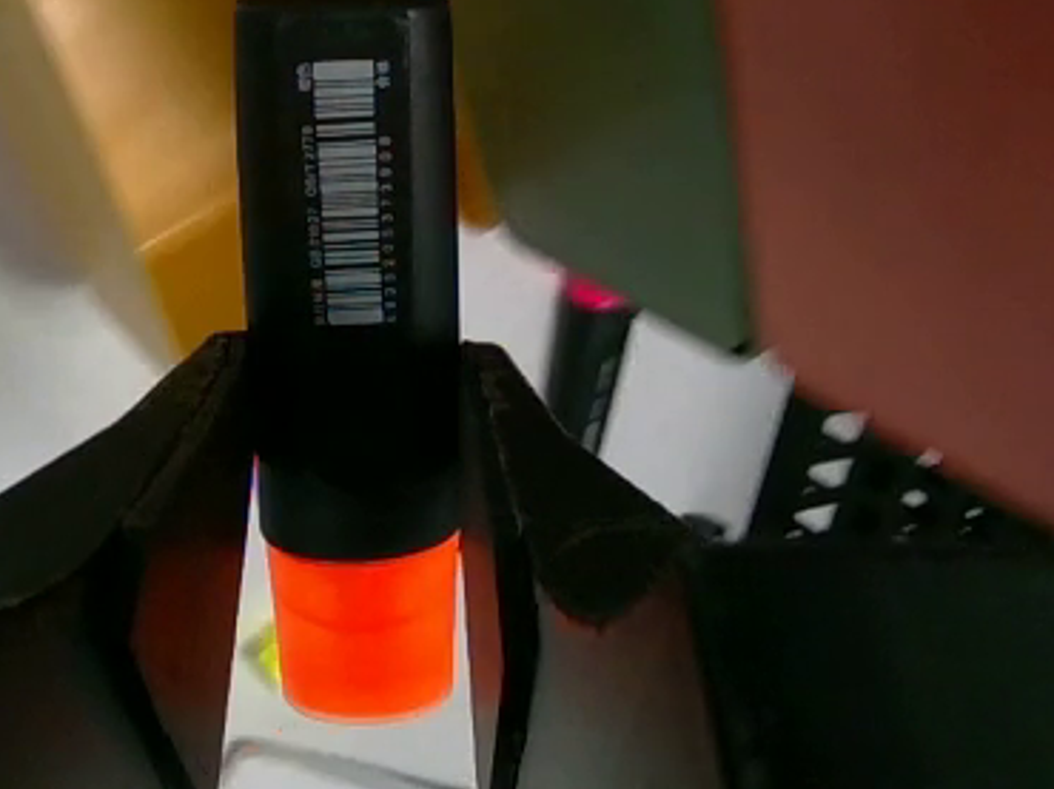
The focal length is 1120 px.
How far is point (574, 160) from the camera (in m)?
0.20
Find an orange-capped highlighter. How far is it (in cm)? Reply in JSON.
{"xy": [346, 149], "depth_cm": 13.4}
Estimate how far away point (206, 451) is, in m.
0.11
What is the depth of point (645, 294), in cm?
20.8
